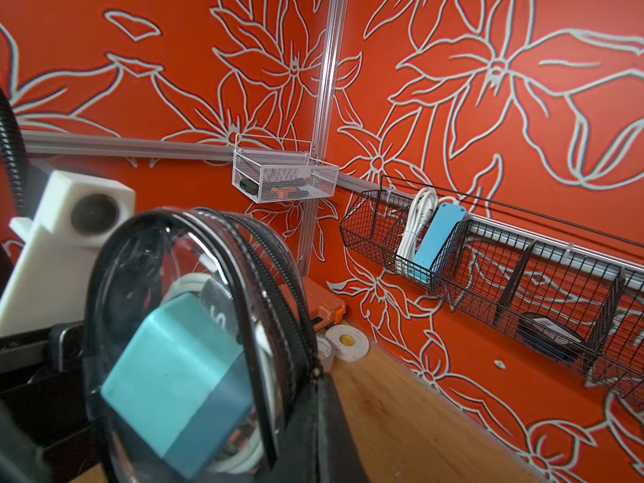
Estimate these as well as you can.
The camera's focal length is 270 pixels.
In this image, the depth of the surface at (312, 356) is roughly 9.8 centimetres.
The distance separating the surface at (560, 265) and the surface at (11, 298) is roughly 66.9 centimetres.
The distance separating the surface at (555, 217) and the surface at (312, 356) is roughly 56.9 centimetres.
The camera is separated from the surface at (555, 217) by 48.0 centimetres.
Relative to the camera, the surface at (296, 88) sits at a depth of 75.1 centimetres.
